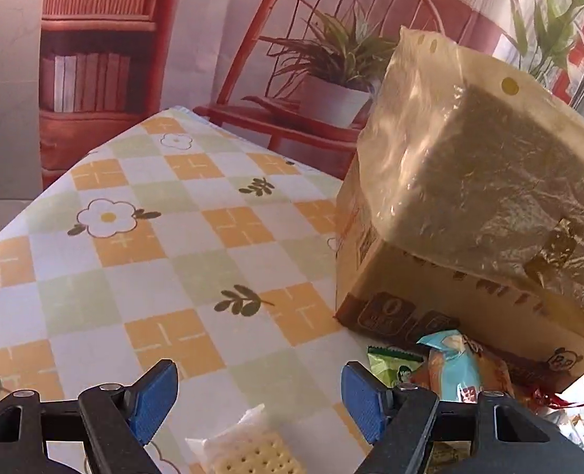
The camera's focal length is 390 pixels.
Measured from the camera, the checked floral cloth @ x=139, y=256 is 30 centimeters away.
Of the yellowish plastic bag @ x=492, y=204 and the green packet @ x=389, y=367, the one nearer the lens is the yellowish plastic bag.
In this image, the depth of pixel x=47, y=162 is roughly 59 centimeters.
From the camera's viewpoint, the closer of pixel x=277, y=352 and pixel x=428, y=422 is pixel x=428, y=422.
Looking through the camera, the light-blue packet @ x=455, y=372 is about 24 centimeters away.
Pixel x=568, y=258 appears at a camera distance of 23 centimeters.
